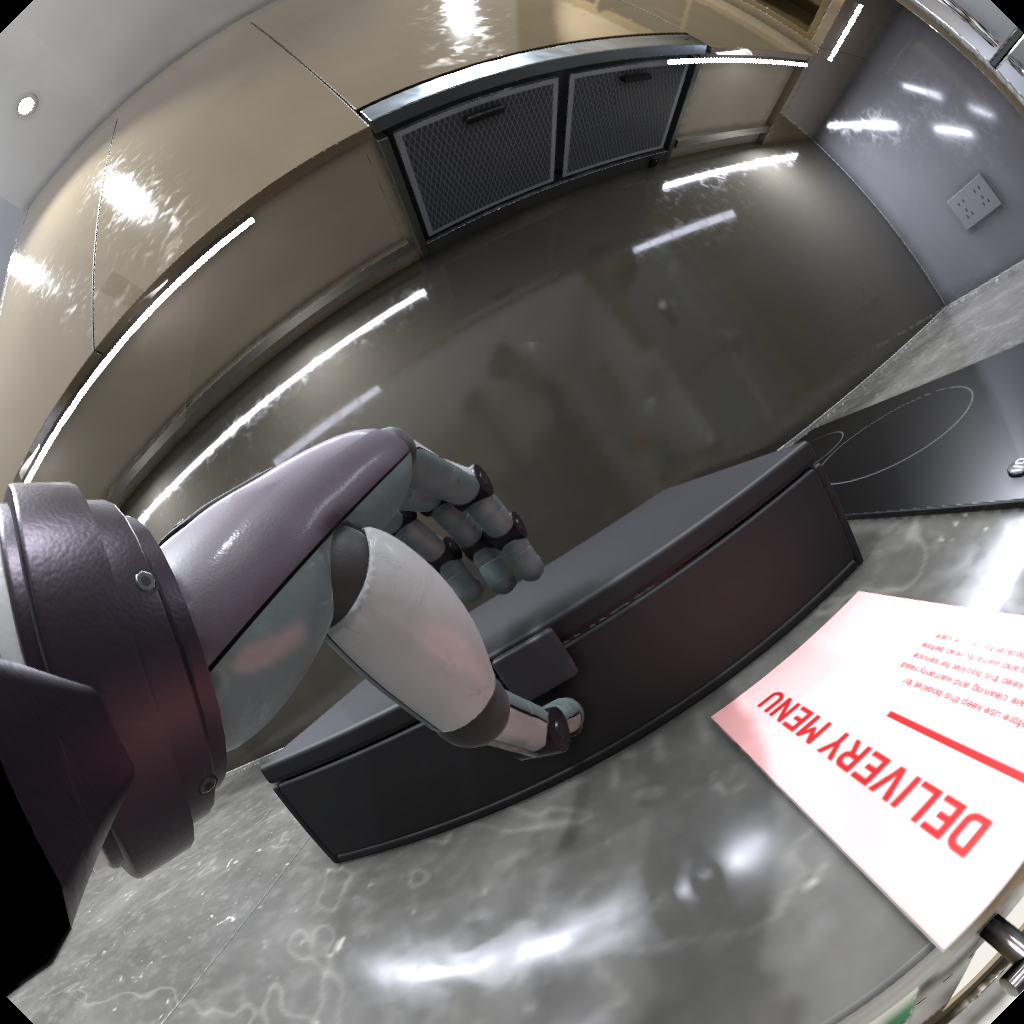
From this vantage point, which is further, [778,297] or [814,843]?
[778,297]

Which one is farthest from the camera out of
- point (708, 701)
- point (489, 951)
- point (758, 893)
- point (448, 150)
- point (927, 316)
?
point (927, 316)

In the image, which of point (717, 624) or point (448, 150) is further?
point (448, 150)

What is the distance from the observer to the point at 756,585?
0.174 m

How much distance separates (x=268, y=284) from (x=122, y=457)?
1.496 ft

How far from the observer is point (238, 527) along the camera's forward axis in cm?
6.2

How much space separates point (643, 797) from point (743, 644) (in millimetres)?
86

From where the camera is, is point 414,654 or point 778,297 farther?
point 778,297

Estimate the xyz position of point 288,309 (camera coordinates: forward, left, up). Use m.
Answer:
(0.583, 0.374, 0.339)

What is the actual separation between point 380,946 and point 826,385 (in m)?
0.926

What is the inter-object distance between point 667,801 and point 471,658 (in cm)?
10.2

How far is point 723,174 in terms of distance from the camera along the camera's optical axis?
0.651 meters

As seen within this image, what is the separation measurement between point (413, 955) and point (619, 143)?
1.008 metres

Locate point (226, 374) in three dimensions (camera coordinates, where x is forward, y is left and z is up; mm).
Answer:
(601, 504, 243)

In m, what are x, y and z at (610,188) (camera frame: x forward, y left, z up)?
(0.657, -0.197, 0.647)

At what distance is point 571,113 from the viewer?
45.7 centimetres

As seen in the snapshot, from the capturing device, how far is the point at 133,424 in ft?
1.736

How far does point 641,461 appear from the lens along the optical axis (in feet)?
2.056

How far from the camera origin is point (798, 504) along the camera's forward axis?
175mm

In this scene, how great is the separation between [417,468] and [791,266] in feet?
3.040

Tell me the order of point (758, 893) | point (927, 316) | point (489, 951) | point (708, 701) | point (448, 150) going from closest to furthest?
1. point (758, 893)
2. point (489, 951)
3. point (708, 701)
4. point (448, 150)
5. point (927, 316)

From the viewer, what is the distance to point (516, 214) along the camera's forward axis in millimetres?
657

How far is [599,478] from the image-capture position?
24.73 inches
